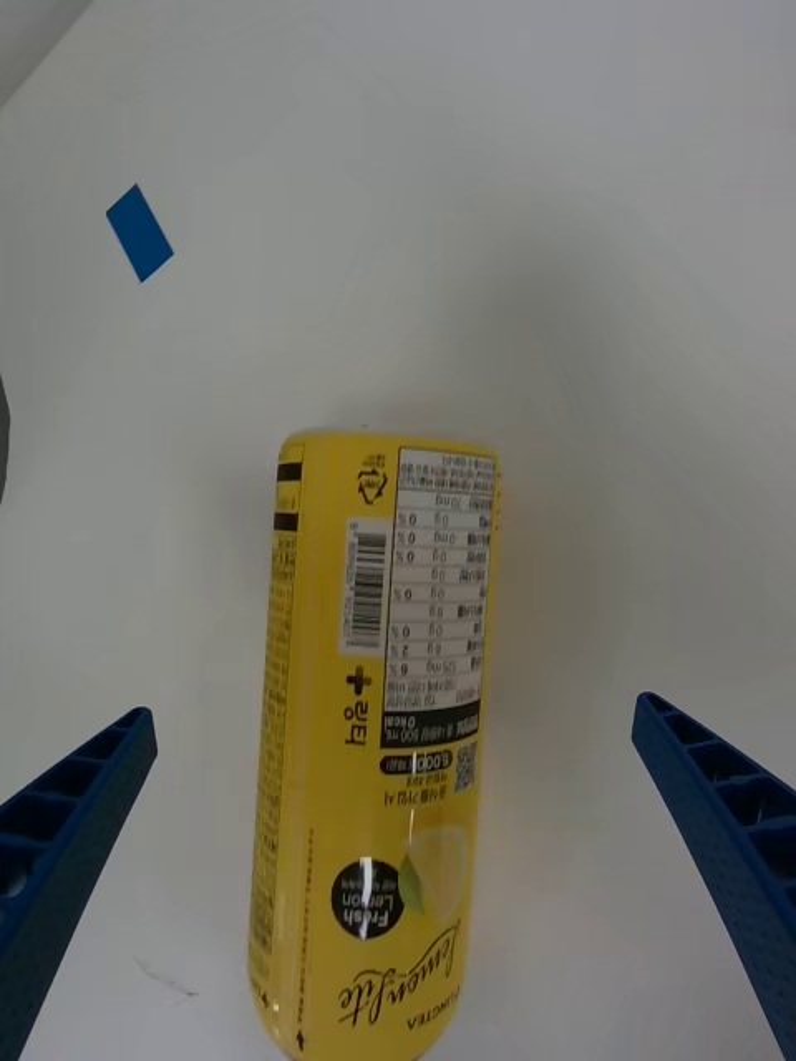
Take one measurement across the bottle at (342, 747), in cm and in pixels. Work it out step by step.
Actual size ≈ 5.9 cm
Opposite edges: (261, 742), (480, 756)
Size in the image = √((480 − 261)² + (756 − 742)²) = 219 px
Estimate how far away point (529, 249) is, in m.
0.210
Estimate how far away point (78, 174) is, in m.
0.277
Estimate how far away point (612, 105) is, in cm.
20.2
